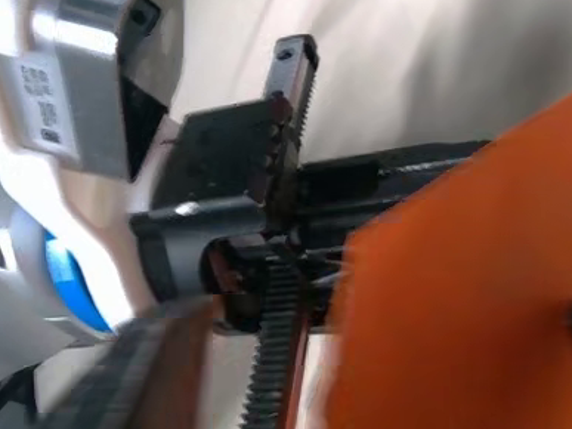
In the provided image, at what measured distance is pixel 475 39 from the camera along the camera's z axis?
0.615 ft

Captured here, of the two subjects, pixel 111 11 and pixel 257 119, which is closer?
pixel 111 11

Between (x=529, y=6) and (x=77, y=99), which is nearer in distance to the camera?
(x=77, y=99)

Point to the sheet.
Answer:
(503,382)

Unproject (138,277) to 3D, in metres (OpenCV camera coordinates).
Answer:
(-0.035, 0.015, 0.143)

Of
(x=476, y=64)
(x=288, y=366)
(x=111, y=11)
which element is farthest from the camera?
(x=476, y=64)

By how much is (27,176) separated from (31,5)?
36 mm

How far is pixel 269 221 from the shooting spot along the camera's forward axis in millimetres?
133

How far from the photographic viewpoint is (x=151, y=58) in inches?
4.85

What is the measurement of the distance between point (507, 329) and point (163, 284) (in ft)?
0.281

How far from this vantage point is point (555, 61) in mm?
158

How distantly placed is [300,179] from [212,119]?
1.07 inches

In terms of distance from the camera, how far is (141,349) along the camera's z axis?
3.06 inches

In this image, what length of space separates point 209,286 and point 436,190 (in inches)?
2.95

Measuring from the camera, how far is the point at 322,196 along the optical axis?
0.494ft

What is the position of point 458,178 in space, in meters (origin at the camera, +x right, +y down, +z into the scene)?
(0.027, -0.006, 0.088)

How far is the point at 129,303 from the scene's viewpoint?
0.140 meters

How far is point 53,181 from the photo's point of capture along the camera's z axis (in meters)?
0.121
